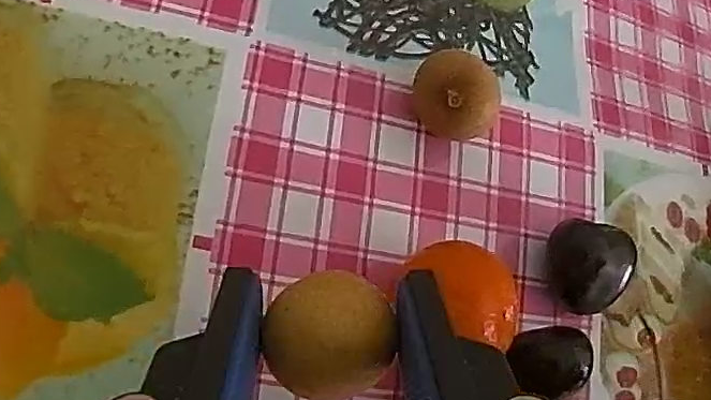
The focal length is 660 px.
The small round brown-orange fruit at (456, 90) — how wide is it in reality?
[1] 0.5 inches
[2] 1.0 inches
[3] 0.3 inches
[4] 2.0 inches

2

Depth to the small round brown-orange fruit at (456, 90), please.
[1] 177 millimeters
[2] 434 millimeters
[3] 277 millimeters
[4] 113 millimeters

1

